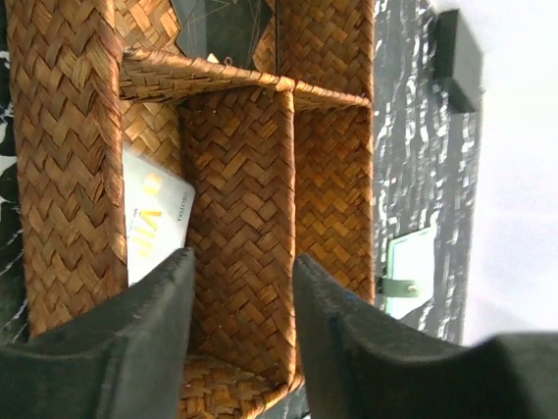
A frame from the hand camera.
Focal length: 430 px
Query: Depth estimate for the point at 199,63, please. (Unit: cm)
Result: 15 centimetres
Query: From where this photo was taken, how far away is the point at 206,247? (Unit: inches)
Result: 10 inches
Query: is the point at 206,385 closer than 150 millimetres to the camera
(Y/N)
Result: N
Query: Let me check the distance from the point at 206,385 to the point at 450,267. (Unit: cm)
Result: 61 centimetres
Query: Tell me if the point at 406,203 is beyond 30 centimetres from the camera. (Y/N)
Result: Y
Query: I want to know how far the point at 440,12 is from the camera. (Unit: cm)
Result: 62 centimetres
